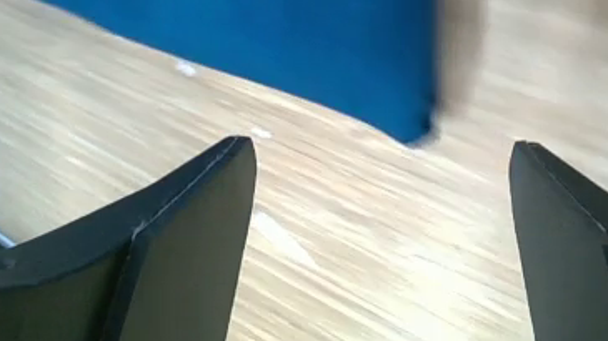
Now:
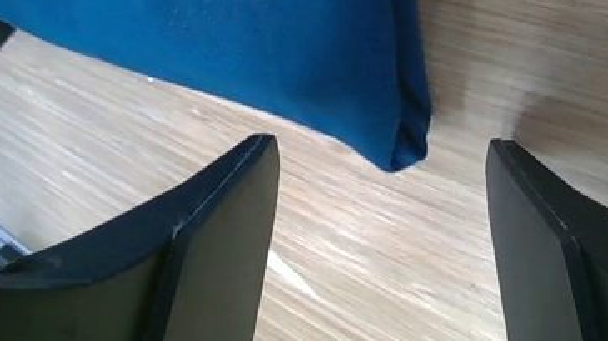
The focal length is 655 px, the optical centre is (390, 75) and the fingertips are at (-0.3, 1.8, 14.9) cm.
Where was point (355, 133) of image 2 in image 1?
[386, 116]
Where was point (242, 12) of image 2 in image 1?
[304, 16]
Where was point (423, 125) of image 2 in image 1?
[435, 115]
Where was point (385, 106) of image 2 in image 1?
[414, 95]
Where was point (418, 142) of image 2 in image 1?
[432, 128]
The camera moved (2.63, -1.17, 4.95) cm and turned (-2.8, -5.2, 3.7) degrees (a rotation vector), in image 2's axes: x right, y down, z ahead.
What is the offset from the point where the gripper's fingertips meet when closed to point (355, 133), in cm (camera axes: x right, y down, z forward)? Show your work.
Same point in image 1: (386, 116)
Lens distortion: small
With the camera's turn undone = (386, 116) rotated by (2.8, 5.2, -3.7) degrees = (447, 82)
Disparity in x = 447 - 355 = 92 px
Pixels from centre = 447 - 390 = 57 px
Depth = (focal length × move right - pixels from centre × move ahead) / disparity = (655 × 2.63 - 57 × 4.95) / 92 = (1722.65 - 282.15) / 92 = 1440.5 / 92 = 15.7 cm
Right of the camera = (x - centre x) × depth / focal length = (355 - 390) × 15.7 / 655 = -0.8 cm
Down from the camera = (y - centre y) × depth / focal length = (133 - 75) × 15.7 / 655 = 1.4 cm
Offset = (right, down, depth) - fingertips = (-0.8, 1.4, 15.7) - (-0.3, 1.8, 14.9) = (-0.5, -0.4, 0.8) cm
Between the fingers? maybe
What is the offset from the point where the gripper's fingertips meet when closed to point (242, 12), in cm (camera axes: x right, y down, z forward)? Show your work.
Same point in image 1: (304, 16)
Lens distortion: small
With the camera's turn undone = (304, 16) rotated by (2.8, 5.2, -3.7) degrees = (359, -12)
Disparity in x = 359 - 242 = 117 px
Pixels from centre = 359 - 390 = -31 px
Depth = (focal length × move right - pixels from centre × move ahead) / disparity = (655 × 2.63 - (-31) × 4.95) / 117 = (1722.65 - (-153.45)) / 117 = 1876.1 / 117 = 16.0 cm
Right of the camera = (x - centre x) × depth / focal length = (242 - 390) × 16.0 / 655 = -3.6 cm
Down from the camera = (y - centre y) × depth / focal length = (12 - 75) × 16.0 / 655 = -1.5 cm
Offset = (right, down, depth) - fingertips = (-3.6, -1.5, 16.0) - (-0.3, 1.8, 14.9) = (-3.3, -3.3, 1.1) cm
Between the fingers? no
